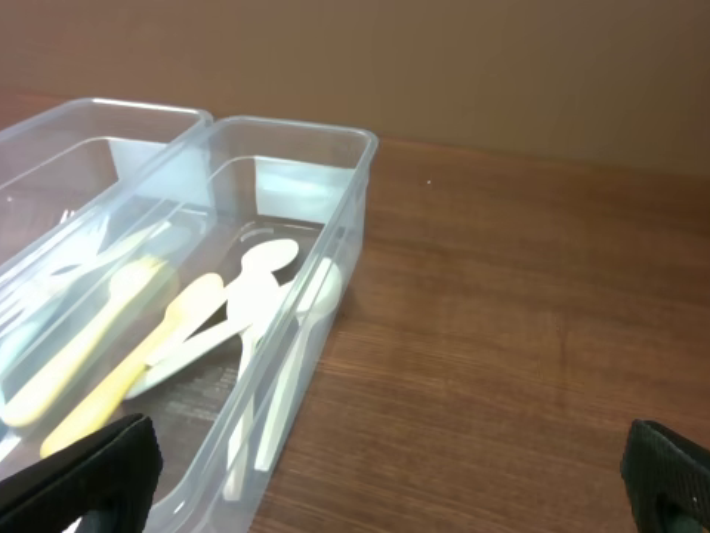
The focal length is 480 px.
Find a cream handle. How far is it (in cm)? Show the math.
Pixel: (37, 393)
Edge pixels: (9, 424), (121, 312)
Apparent size = sqrt((121 - 9)**2 + (424 - 312)**2) = 158 px
Actual size ~ 9.4 cm
Depth = focal length * actual size / apparent size = 480 * 9.4 / 158 = 28.6 cm
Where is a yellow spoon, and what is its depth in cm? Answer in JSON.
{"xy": [198, 301], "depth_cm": 33.5}
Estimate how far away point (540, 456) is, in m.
0.271
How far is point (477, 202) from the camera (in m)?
0.496
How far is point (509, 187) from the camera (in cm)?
52.6
